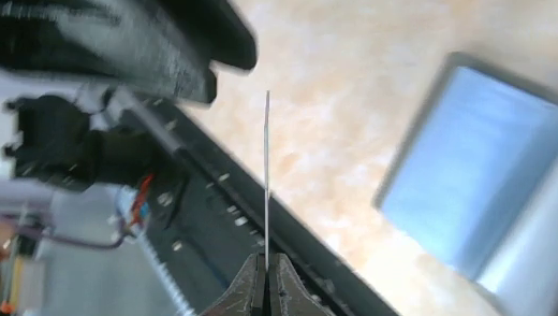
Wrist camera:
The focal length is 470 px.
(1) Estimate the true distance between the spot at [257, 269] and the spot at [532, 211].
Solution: Looks like 15.7 centimeters.
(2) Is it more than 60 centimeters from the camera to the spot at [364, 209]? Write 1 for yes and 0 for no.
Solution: 0
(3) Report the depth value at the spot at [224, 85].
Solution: The depth is 45.4 centimeters.
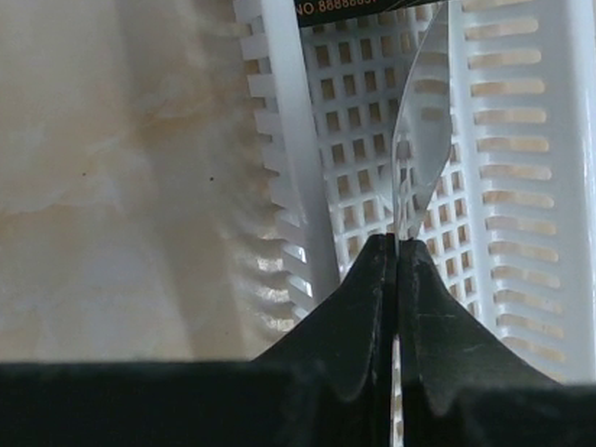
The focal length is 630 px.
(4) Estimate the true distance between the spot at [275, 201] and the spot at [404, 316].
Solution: Looks like 9.0 centimeters.
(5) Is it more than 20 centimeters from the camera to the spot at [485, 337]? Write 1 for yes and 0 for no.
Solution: 0
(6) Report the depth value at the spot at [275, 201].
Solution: The depth is 18.0 centimeters.
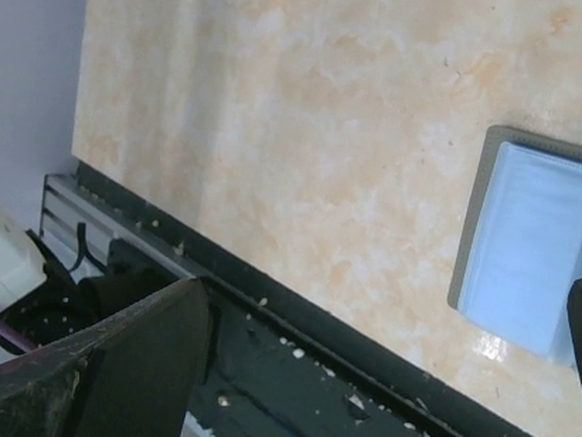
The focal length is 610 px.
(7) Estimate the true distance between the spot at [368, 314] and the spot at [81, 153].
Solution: Looks like 46.6 centimeters.
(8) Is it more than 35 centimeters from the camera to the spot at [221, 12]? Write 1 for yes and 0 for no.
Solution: 1
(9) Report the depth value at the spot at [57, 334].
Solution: The depth is 50.4 centimeters.
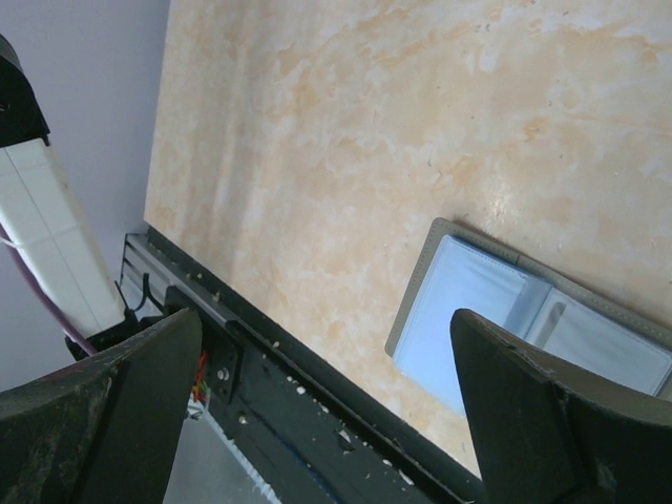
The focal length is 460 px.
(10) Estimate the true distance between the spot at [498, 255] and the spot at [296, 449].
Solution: Looks like 26.4 centimeters.
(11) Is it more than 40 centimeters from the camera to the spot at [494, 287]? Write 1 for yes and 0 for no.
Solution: 0
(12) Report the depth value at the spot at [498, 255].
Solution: The depth is 26.0 centimeters.
